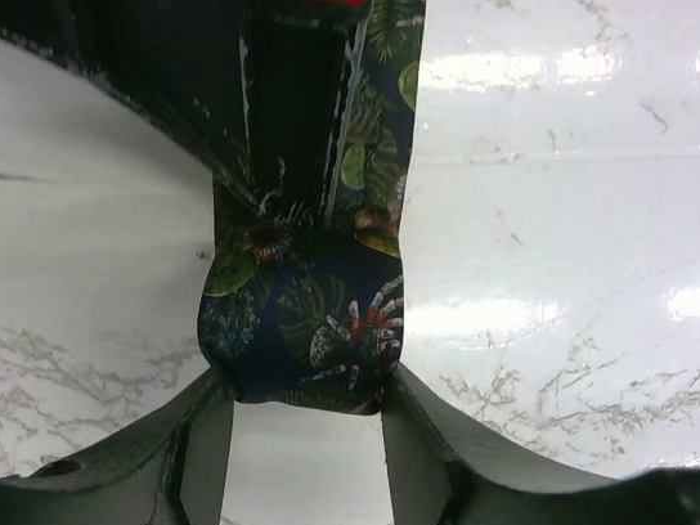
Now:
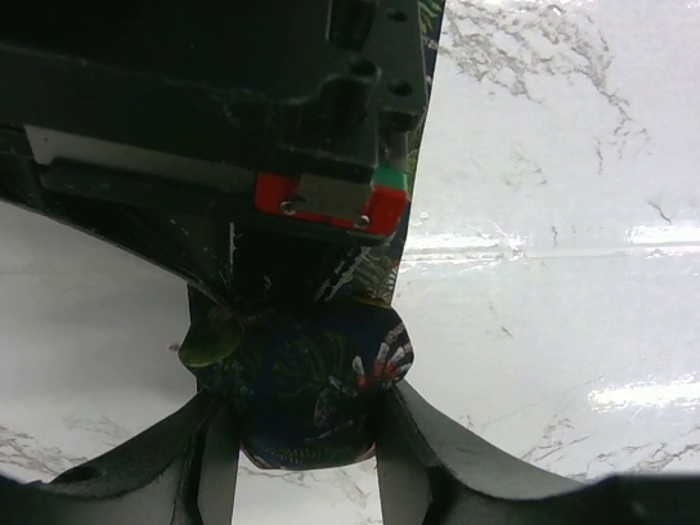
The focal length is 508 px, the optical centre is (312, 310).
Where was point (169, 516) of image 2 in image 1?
on the gripper
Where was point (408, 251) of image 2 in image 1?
[415, 158]
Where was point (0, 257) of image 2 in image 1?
[52, 168]
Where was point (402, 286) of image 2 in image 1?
[411, 191]
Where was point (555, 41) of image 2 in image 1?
out of view
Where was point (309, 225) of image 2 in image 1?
moved
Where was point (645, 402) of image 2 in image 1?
[672, 320]
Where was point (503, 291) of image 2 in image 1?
[509, 197]
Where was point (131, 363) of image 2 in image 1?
[161, 272]
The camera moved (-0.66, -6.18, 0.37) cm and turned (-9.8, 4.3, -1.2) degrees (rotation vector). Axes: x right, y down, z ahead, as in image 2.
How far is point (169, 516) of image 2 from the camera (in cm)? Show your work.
In image 1: it moves with the camera, so can't triangulate
Estimated depth ≈ 6.5 cm
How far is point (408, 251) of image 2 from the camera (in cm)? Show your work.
In image 1: (415, 158)
Lens distortion: small
Corrected for the turn = (415, 158) rotated by (9.8, -4.3, 1.2) degrees = (386, 62)
Parallax in y = 62 - 251 = -189 px
Pixels from centre = 62 - 310 = -248 px
Depth = (focal length * move down - pixels from centre * move ahead) / parallax = (508 * (-6.18) - (-248) * 0.37) / (-189) = (-3139.44 - (-91.76)) / (-189) = -3047.68 / (-189) = 16.1 cm
